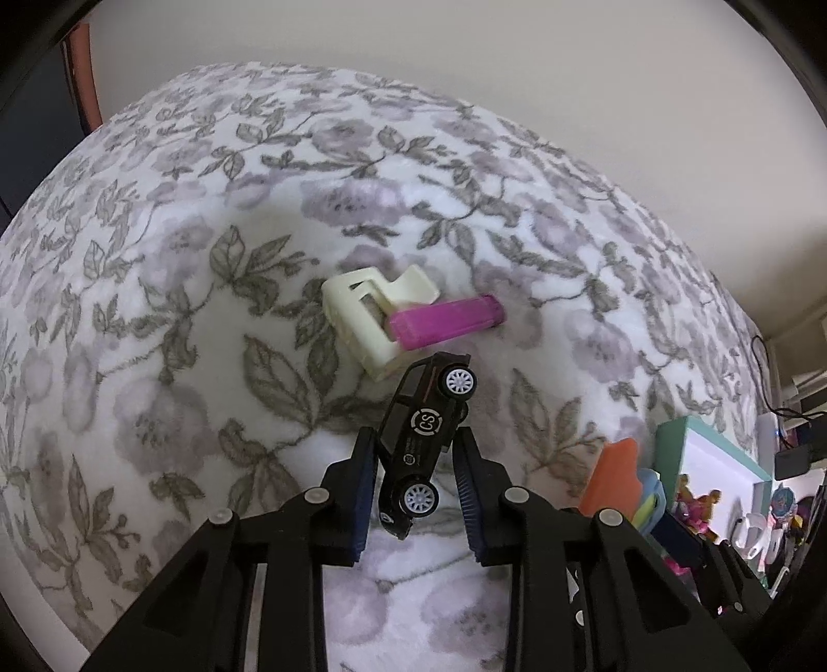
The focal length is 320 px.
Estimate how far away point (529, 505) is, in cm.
7.2
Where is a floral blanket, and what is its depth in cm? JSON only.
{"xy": [180, 310], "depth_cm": 15.5}
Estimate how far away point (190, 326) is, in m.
0.154
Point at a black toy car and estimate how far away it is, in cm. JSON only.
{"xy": [424, 444], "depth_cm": 10.8}
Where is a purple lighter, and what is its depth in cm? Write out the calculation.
Location: (447, 323)
Edges: (442, 303), (452, 338)
Size in the image = √((452 - 442)² + (338 - 303)²) = 36 px
Real size ≈ 1.9 cm
Depth = focal length × real size / size in the image = 320 × 1.9 / 36 = 16.9 cm
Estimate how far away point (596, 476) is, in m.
0.135
